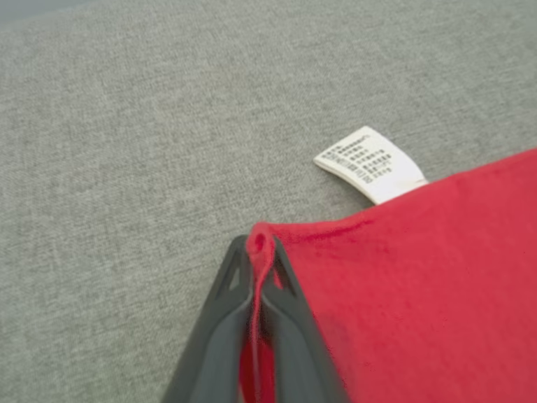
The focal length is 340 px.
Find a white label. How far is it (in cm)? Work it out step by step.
Position in the image: (362, 159)
Edges: (337, 142), (410, 190)
Size in pixels = √((410 - 337)² + (190 - 142)²) = 87 px
Actual size ≈ 3.0 cm
Distance from the camera = focal length · actual size / size in pixels = 340 · 3.0 / 87 = 11.7 cm
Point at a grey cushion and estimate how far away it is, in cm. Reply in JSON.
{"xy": [45, 157], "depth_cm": 12.0}
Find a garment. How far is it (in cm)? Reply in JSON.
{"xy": [499, 288], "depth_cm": 10.0}
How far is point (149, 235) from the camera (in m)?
0.107
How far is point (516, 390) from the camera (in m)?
0.089
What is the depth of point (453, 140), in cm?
12.2
